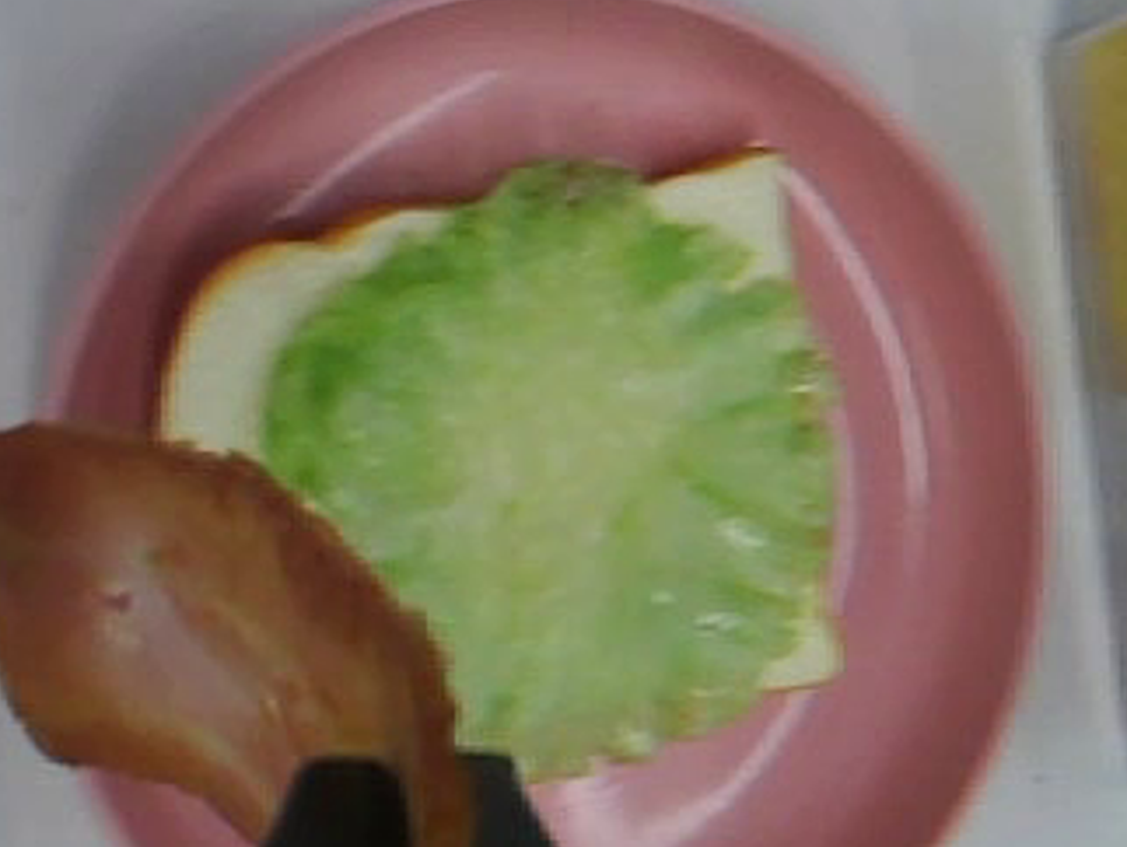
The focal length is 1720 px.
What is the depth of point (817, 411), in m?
0.344
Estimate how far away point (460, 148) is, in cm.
34.4
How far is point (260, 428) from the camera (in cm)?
31.3
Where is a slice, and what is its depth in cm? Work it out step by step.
Pixel: (551, 397)
Endpoints: (446, 207), (597, 761)
Apparent size = √((597 − 446)² + (761 − 207)²) = 574 px
Physical size ≈ 11.0 cm
Distance from the camera = focal length × physical size / apparent size = 1720 × 11.0 / 574 = 33.0 cm
